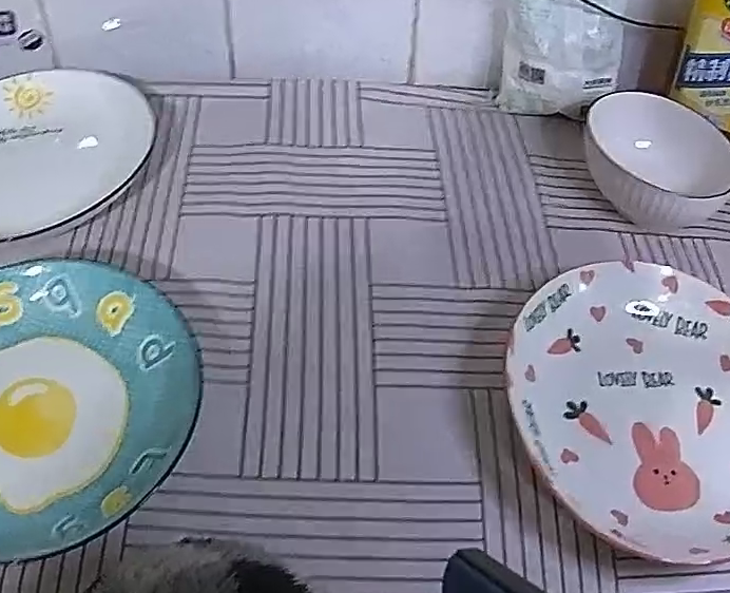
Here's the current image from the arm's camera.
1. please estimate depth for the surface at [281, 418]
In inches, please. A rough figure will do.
17 inches
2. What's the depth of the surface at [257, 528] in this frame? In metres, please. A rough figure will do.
0.38 metres
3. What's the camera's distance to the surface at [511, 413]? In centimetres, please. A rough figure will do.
40 centimetres
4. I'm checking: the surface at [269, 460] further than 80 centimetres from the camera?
no
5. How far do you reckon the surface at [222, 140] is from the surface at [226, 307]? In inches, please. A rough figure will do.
6 inches
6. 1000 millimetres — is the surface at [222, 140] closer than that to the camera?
yes
